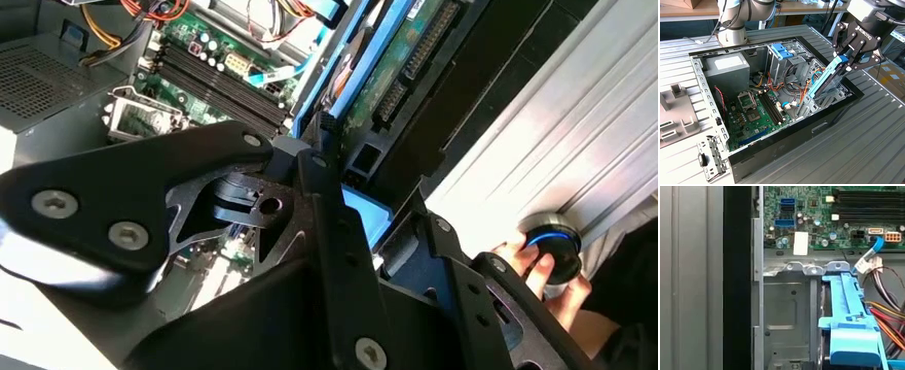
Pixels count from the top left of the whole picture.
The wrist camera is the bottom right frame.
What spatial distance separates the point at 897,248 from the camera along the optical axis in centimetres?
39.3

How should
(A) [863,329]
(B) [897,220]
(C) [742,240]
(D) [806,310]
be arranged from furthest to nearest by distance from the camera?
1. (D) [806,310]
2. (B) [897,220]
3. (C) [742,240]
4. (A) [863,329]

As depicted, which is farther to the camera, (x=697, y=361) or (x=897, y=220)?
(x=697, y=361)

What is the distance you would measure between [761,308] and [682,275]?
201mm

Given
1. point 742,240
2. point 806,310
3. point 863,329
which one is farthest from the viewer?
point 806,310

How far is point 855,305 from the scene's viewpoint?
0.501ft

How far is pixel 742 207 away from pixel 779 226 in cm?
15.6

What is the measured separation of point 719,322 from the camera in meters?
0.424

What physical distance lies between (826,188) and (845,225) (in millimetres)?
50

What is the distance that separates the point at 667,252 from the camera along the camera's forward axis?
0.419m

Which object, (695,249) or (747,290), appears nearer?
(747,290)

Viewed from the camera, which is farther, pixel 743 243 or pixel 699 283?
pixel 699 283

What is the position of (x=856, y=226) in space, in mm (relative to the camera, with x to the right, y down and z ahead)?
(86, -60, 388)

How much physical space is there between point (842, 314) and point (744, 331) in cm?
11.2

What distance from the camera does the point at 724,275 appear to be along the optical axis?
0.790ft

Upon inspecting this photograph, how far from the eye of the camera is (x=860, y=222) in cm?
38.6

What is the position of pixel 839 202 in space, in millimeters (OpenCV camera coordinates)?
(66, -86, 382)

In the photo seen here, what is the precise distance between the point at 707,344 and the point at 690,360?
0.027 metres

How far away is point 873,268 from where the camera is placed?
39.1 cm

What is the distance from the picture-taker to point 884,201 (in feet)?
1.251

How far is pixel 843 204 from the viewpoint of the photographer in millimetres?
383

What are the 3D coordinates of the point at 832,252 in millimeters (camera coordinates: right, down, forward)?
(58, -29, 396)

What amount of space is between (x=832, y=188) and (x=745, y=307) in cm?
19.8
